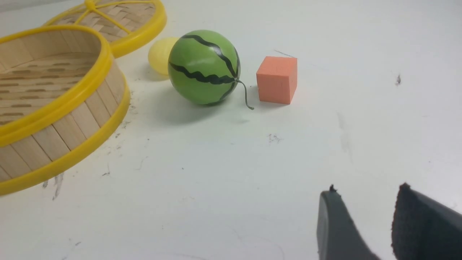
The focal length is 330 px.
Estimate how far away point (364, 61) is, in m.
0.38
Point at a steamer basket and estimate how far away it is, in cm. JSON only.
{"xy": [73, 117], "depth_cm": 30.7}
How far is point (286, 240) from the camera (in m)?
0.24
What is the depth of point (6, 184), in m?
0.31
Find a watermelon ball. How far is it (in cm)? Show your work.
Position in the image: (204, 62)
Edge pixels: (198, 30), (210, 104)
Size in pixels = √((210 − 198)² + (104 − 30)²) = 75 px
Physical size ≈ 7.6 cm
Depth = focal length × physical size ÷ size in pixels = 330 × 7.6 ÷ 75 = 33.4 cm
